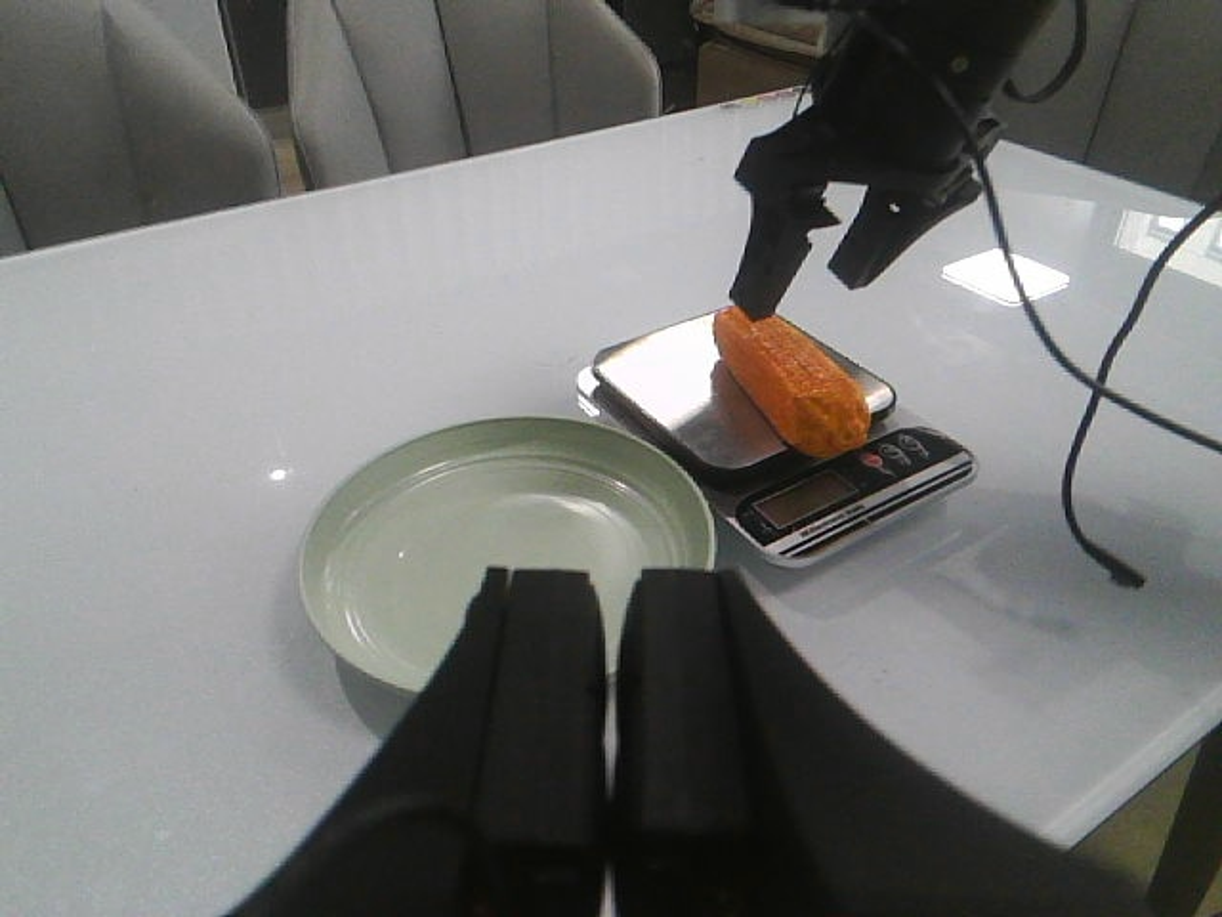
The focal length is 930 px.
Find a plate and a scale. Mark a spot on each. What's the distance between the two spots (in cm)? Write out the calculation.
Plate: pixel (516, 491), depth ~ 51.2 cm
Scale: pixel (663, 386), depth ~ 54.2 cm
Difference across the image ~ 10.1 cm
Depth difference = 54.2 - 51.2 = 3.0 cm
Distance = sqrt(difference across the image**2 + depth difference**2) = sqrt(10.1**2 + 3.0**2) = 10.5 cm
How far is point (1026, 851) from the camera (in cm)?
6.3
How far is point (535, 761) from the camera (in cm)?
7.9
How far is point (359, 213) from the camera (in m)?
0.86
